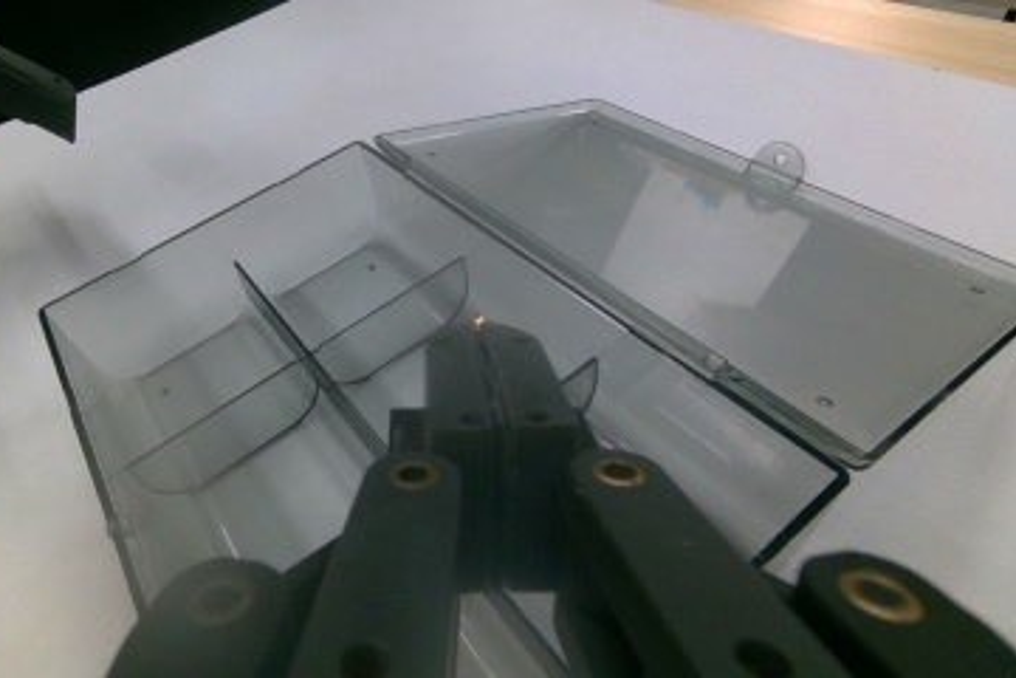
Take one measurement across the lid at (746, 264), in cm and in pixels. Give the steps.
Real size ≈ 21.5 cm
Opposite edges: (481, 119), (955, 380)
Size in pixels = √((955 - 481)² + (380 - 119)²) = 541 px
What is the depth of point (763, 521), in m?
0.147
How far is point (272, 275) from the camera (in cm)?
23.5
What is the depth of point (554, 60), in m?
0.332
